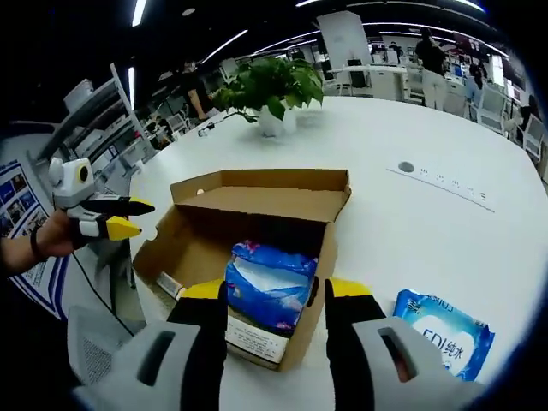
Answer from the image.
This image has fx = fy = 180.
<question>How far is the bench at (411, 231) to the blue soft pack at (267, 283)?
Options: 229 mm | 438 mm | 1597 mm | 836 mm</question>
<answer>229 mm</answer>
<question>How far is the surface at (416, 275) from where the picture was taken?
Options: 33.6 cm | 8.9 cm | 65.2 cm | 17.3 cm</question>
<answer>17.3 cm</answer>
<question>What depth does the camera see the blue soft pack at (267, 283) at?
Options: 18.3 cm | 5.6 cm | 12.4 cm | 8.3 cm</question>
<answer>18.3 cm</answer>
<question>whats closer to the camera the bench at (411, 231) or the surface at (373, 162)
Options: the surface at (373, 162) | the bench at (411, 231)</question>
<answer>the bench at (411, 231)</answer>
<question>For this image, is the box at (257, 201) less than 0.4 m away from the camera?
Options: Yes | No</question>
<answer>Yes</answer>
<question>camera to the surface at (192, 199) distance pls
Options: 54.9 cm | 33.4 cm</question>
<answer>33.4 cm</answer>
